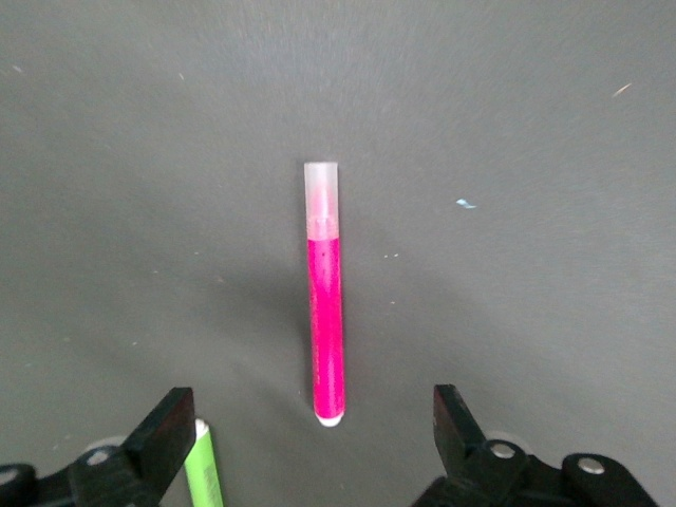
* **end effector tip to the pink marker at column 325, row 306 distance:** 4.8 cm.
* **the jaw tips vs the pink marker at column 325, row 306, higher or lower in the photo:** Lower.
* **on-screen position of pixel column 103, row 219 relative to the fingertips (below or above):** Above.
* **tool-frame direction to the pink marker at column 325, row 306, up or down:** Up.
